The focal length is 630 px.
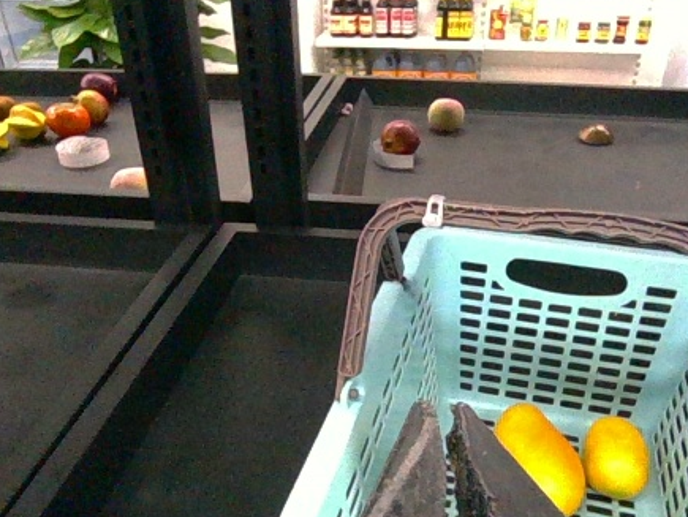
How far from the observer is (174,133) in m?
0.871

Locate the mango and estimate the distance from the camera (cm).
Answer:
(540, 457), 51.6 cm

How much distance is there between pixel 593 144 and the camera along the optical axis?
4.470ft

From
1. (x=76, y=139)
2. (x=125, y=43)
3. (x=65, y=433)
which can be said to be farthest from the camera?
(x=76, y=139)

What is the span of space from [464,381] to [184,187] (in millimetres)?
486

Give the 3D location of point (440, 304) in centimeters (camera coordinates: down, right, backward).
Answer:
(4.5, 9.5, -61.2)

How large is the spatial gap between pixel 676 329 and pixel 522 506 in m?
0.546

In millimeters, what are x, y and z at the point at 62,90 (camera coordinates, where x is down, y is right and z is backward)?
(-449, -755, -1750)

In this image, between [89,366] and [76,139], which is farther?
[76,139]

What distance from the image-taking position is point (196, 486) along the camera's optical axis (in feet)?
1.929

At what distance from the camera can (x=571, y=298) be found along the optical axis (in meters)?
0.572

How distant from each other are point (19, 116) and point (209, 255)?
866 millimetres

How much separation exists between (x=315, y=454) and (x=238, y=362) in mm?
387

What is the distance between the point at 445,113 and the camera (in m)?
1.442

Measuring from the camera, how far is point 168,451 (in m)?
0.626

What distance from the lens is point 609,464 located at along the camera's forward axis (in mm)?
525

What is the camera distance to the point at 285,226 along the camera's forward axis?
911 millimetres

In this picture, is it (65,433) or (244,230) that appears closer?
(65,433)
